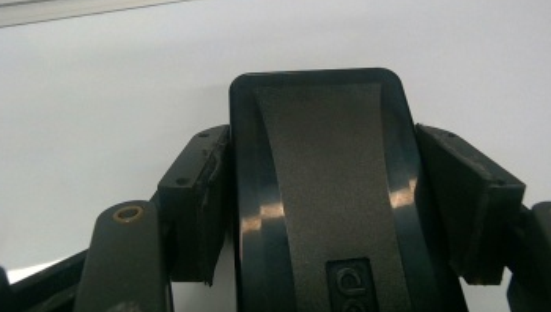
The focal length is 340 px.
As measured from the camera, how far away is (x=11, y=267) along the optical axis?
10.6cm

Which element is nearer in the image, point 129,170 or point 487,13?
point 129,170

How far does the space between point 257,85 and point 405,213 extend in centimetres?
4.8

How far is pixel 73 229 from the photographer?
0.111 m

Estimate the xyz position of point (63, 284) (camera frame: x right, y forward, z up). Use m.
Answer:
(-0.038, 0.062, -0.023)

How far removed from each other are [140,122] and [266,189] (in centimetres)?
7.2

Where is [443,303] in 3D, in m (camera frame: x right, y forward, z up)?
(0.033, 0.067, -0.029)

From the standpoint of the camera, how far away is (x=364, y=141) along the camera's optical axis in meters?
0.083

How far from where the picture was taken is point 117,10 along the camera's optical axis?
142 millimetres

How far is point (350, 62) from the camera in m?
0.142

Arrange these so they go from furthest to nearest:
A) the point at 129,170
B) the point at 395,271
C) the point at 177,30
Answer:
1. the point at 177,30
2. the point at 129,170
3. the point at 395,271

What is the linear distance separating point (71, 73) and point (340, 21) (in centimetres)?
11.3

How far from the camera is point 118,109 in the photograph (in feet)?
0.426

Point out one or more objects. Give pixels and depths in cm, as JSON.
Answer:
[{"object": "black eraser block", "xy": [323, 194], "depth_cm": 7.7}]

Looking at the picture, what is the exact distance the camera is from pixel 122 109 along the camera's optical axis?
0.130m

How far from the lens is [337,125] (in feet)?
0.277

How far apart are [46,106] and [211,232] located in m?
0.096

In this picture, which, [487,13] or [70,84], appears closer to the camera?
[70,84]
